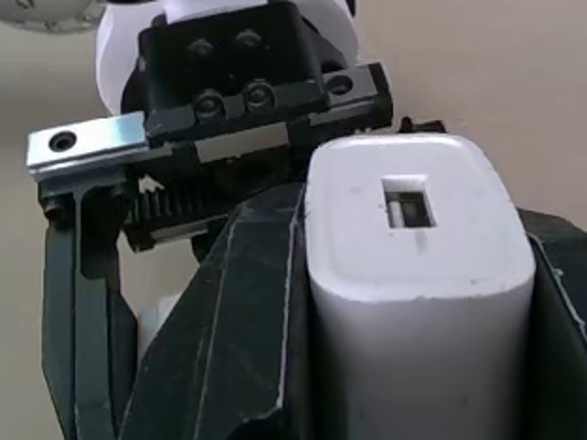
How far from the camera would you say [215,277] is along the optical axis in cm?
7.3

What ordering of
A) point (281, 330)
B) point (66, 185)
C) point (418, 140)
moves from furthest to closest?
point (66, 185) > point (418, 140) > point (281, 330)

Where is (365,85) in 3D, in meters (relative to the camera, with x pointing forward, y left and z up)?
(0.150, -0.015, 0.028)

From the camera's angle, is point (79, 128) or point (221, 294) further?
point (79, 128)

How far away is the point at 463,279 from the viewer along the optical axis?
0.070m

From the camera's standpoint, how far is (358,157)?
87mm

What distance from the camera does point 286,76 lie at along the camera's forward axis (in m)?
0.149

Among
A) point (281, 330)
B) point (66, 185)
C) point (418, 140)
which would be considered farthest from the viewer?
point (66, 185)

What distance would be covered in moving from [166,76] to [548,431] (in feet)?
0.349

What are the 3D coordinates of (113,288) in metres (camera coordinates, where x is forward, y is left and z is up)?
(0.135, 0.032, -0.012)

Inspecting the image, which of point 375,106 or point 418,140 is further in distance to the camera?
point 375,106

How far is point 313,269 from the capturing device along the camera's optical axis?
0.072m

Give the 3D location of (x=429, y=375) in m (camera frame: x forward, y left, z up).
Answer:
(0.072, -0.013, -0.015)

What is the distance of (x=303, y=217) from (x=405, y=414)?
0.023 meters

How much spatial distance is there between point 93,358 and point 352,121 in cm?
6.6

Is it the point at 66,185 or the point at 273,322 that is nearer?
the point at 273,322

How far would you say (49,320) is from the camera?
12.9 cm

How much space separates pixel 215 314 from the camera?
68mm

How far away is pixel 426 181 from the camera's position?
83mm

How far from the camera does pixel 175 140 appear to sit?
144mm

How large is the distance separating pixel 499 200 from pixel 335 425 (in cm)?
2.9
